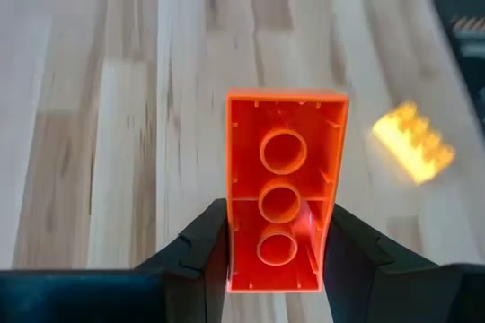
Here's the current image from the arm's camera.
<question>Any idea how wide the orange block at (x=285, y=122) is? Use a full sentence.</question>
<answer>The real width of the orange block at (x=285, y=122) is roughly 31 mm.</answer>
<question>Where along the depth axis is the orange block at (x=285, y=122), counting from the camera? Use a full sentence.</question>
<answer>The camera is separated from the orange block at (x=285, y=122) by 83 mm.</answer>
